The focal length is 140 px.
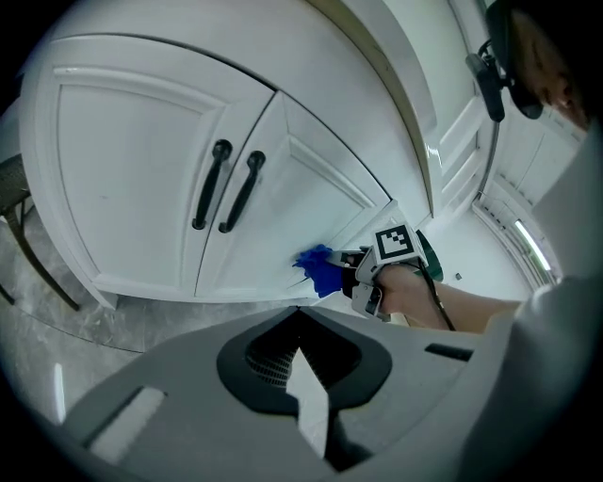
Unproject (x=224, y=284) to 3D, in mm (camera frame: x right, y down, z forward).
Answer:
(-151, 89, 251)

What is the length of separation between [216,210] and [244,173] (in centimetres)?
4.9

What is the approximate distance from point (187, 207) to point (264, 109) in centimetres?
11.0

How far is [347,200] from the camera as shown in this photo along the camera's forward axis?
7.00 inches

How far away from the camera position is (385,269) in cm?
20.5

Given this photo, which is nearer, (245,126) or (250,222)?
(245,126)

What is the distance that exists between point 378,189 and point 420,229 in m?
0.292

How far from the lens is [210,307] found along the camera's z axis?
41.2cm

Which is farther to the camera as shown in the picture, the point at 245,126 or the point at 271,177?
the point at 271,177

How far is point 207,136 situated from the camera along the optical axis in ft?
0.257

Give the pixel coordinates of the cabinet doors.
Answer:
(132, 161)

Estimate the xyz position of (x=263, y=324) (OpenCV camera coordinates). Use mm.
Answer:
(-23, 52, 77)

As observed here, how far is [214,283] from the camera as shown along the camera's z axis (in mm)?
237

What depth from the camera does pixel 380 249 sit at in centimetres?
21.3

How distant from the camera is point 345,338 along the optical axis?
2.45 inches

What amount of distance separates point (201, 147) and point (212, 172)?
0.023 meters

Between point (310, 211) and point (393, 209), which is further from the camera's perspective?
point (393, 209)

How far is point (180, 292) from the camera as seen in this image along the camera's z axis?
0.223 m

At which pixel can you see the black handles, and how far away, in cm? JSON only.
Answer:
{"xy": [211, 185], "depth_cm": 10.8}
